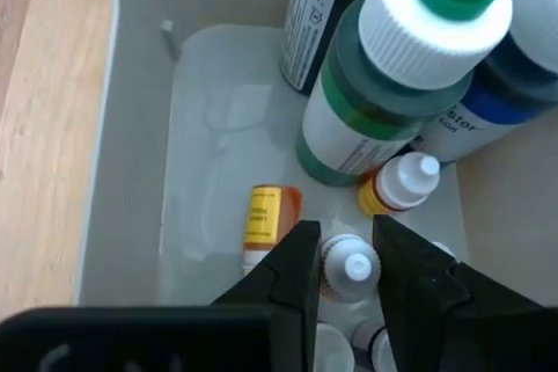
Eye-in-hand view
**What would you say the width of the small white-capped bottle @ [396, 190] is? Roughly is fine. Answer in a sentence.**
To fit around the small white-capped bottle @ [396, 190], the fingers should spread 17 millimeters.

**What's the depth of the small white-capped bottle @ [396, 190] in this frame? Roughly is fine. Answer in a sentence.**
The distance from the camera to the small white-capped bottle @ [396, 190] is 123 millimeters.

